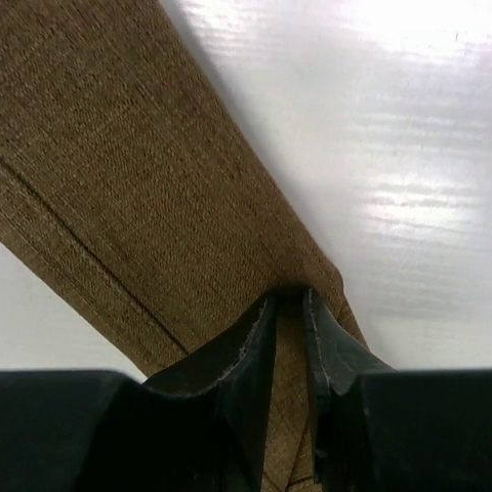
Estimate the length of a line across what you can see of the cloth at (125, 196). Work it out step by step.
Physical span ~ 9.0 cm
Endpoints: (26, 263), (234, 124)
Span in pixels = sqrt((234 - 26)**2 + (263 - 124)**2) = 250 px
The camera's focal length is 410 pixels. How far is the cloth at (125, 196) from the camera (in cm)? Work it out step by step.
Distance from the camera = focal length * physical span / span in pixels = 410 * 9.0 / 250 = 14.8 cm
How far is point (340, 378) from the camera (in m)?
0.07
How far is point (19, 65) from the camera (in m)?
0.12
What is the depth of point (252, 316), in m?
0.12
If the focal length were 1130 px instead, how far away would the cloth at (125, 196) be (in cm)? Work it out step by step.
Distance from the camera = focal length * physical span / span in pixels = 1130 * 9.0 / 250 = 40.7 cm
